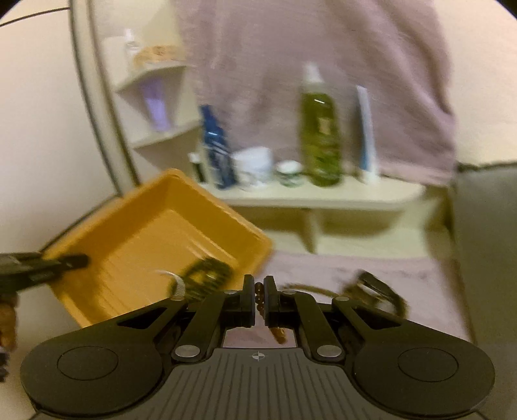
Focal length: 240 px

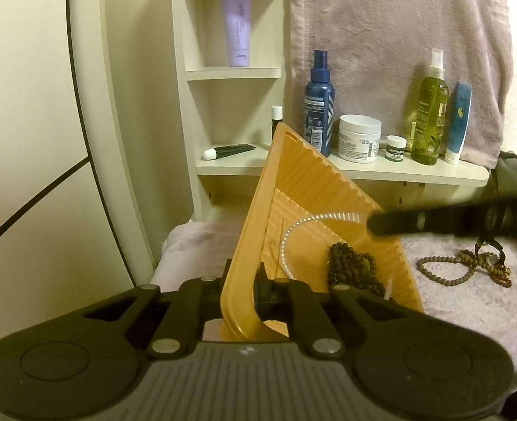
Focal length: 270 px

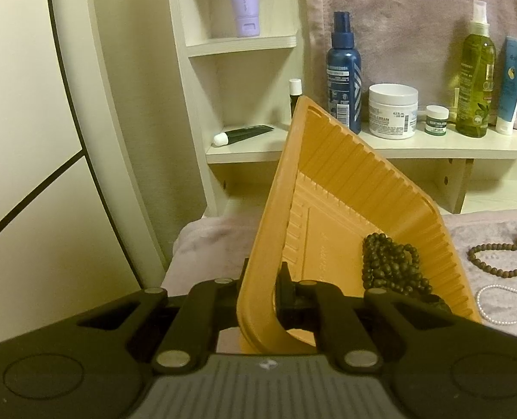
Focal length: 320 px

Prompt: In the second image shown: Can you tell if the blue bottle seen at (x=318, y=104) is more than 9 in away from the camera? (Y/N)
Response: Y

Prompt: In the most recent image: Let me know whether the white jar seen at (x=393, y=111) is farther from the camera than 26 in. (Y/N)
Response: N

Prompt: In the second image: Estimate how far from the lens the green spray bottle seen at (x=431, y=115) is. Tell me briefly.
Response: Roughly 13.0 in from the viewpoint.

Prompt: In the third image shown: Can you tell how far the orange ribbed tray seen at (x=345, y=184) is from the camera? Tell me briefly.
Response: The depth is 13.1 in.

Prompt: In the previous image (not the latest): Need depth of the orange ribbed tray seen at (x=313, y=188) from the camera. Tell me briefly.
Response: 13.1 in.

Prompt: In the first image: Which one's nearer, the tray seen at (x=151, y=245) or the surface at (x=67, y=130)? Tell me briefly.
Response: The tray seen at (x=151, y=245), I think.

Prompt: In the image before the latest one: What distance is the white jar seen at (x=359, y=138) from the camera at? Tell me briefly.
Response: It's roughly 13.7 in from the lens.

